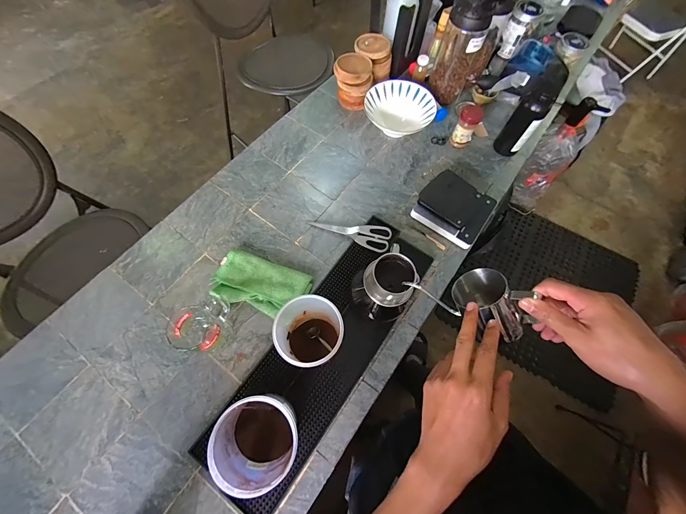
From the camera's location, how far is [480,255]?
166.4cm

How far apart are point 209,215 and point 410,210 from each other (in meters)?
0.498

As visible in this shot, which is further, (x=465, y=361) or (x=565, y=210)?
(x=565, y=210)

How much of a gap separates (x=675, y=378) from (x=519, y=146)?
66.1 centimetres

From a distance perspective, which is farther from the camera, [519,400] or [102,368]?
[519,400]

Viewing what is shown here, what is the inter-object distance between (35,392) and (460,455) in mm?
746

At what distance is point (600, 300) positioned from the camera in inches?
12.11

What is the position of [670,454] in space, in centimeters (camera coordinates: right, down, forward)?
(33.3, 20.1, 29.5)

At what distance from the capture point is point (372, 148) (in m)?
0.798

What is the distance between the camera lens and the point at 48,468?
1.642 feet

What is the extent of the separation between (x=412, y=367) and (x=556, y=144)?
53.84 inches

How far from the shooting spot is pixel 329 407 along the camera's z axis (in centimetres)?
55.8

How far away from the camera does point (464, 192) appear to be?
70.3 cm

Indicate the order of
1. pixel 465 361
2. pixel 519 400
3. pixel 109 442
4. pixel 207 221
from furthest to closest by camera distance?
pixel 519 400
pixel 207 221
pixel 109 442
pixel 465 361

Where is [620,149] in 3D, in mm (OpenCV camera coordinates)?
(1838, -714, 1924)

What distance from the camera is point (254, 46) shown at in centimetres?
124.7

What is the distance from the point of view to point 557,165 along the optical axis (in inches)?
62.23

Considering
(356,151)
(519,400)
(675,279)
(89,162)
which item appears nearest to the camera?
(356,151)

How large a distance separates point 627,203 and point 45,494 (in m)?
2.717

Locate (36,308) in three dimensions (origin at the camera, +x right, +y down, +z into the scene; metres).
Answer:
(-1.103, 0.185, 1.048)

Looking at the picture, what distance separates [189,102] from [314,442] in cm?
225.7

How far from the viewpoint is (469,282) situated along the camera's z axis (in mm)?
415

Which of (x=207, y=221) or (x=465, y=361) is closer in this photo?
(x=465, y=361)
